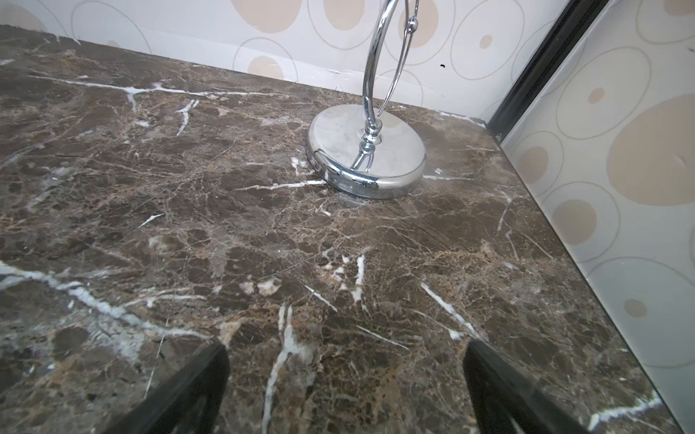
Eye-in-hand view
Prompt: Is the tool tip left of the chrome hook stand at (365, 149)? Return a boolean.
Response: True

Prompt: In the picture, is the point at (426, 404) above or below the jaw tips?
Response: Below.

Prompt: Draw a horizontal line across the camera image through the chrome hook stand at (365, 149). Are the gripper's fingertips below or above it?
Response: Below.

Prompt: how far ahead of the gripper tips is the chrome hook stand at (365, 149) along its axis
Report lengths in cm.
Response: 21.0 centimeters.

